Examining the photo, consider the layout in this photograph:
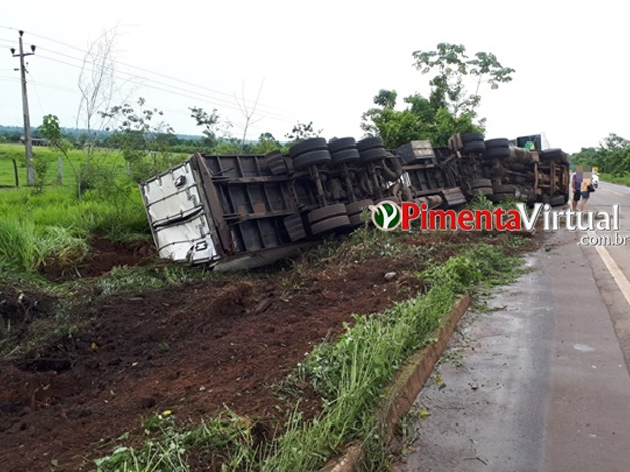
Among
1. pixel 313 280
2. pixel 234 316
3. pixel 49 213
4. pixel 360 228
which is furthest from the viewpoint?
pixel 49 213

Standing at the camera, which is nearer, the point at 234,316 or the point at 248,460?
the point at 248,460

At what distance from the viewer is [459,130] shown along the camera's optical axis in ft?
78.5

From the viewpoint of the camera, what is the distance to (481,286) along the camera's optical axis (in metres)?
6.89

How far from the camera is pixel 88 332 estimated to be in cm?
544

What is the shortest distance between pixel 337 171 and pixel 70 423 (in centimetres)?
709

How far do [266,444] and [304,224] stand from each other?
21.3ft

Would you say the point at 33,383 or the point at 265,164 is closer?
the point at 33,383

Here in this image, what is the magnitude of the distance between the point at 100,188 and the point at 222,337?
9798 millimetres

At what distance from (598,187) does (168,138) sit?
31841 mm

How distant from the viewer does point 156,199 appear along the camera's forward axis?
9.28 meters

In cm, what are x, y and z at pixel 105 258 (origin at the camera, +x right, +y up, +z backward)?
(-368, -39, -949)

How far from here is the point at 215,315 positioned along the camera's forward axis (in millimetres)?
5689

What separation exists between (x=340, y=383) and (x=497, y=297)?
3.71 m

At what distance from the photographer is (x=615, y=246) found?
32.7ft

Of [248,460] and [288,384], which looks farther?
[288,384]

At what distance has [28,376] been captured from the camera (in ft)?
14.3

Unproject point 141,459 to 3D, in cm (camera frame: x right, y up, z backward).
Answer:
(-86, -110, -266)

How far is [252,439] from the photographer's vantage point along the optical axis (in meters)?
2.85

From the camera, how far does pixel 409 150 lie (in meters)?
12.7

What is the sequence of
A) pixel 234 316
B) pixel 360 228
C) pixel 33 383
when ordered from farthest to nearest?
pixel 360 228
pixel 234 316
pixel 33 383

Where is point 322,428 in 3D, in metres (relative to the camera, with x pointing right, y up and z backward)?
(0.04, -1.05, -2.91)

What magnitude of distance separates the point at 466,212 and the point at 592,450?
29.5 feet
